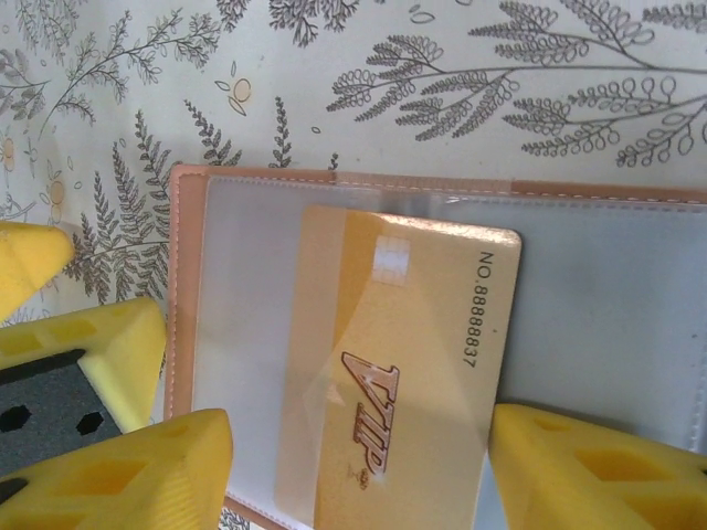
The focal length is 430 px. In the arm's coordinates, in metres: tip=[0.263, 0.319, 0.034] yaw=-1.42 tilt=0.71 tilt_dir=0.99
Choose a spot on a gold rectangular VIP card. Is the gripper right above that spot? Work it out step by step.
Gold rectangular VIP card: at (409, 364)
Where the gripper would land: (390, 412)
Offset right in the picture ≈ 0.005 m
Offset up in the picture ≈ 0.011 m
Picture right, in the arm's axes = (cos(yaw), sin(yaw)) = (cos(-1.42), sin(-1.42)) = (0.150, -0.989)
Picture up, in the arm's axes = (-sin(yaw), cos(yaw)) = (0.989, 0.150)
Move = offset right * picture right + offset up * picture up = 0.005 * (0.150, -0.989) + 0.011 * (0.989, 0.150) = (0.012, -0.003) m
Goal = tip + move = (0.263, 0.319) + (0.012, -0.003) = (0.275, 0.316) m
Distance to move = sqrt(0.012^2 + (-0.003)^2) = 0.012 m
Lined up (within 0.02 m)? 0.012 < 0.02, so yes
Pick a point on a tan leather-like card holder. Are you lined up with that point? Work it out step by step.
Tan leather-like card holder: at (231, 332)
Where the gripper would land: (390, 412)
Offset right in the picture ≈ -0.055 m
Offset up in the picture ≈ 0.015 m
Picture right, in the arm's axes = (cos(yaw), sin(yaw)) = (cos(-1.42), sin(-1.42)) = (0.150, -0.989)
Picture up, in the arm's axes = (-sin(yaw), cos(yaw)) = (0.989, 0.150)
Move = offset right * picture right + offset up * picture up = -0.055 * (0.150, -0.989) + 0.015 * (0.989, 0.150) = (0.007, 0.057) m
Goal = tip + move = (0.263, 0.319) + (0.007, 0.057) = (0.270, 0.376) m
Distance to move = sqrt(0.007^2 + 0.057^2) = 0.057 m
Lined up (within 0.02 m)? 0.057 >= 0.02, so no
